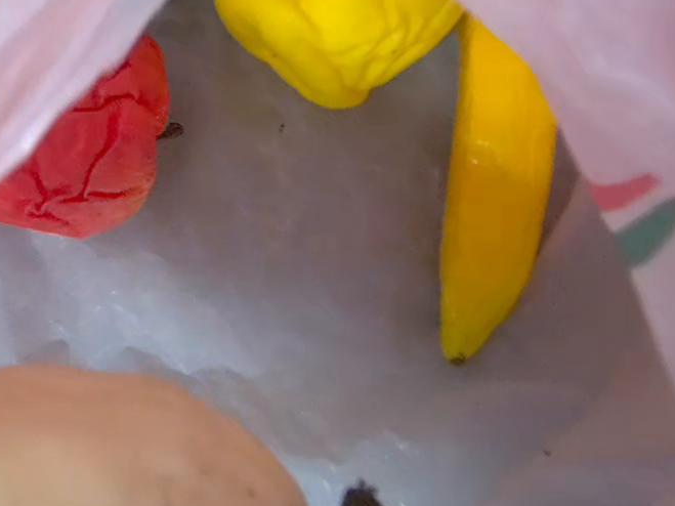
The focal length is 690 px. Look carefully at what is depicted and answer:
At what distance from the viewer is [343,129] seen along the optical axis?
0.244m

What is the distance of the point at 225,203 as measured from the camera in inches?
9.27

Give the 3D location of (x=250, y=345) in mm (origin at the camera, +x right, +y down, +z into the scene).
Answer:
(-29, 28, 233)

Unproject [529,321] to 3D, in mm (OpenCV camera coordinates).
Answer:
(52, 17, 247)

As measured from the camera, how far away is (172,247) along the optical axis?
0.232 metres

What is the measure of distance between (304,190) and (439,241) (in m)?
0.044

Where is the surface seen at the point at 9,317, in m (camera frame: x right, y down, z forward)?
(-0.110, 0.022, 0.220)

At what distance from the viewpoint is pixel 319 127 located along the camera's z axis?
24.2 centimetres

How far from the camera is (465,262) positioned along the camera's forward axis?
0.736 feet

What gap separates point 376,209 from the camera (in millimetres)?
243

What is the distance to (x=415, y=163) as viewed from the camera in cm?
24.6

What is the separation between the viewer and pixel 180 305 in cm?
23.0

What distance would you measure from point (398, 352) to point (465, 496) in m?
0.041

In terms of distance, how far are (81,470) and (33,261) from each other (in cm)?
16.6

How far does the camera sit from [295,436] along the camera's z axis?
0.233 metres
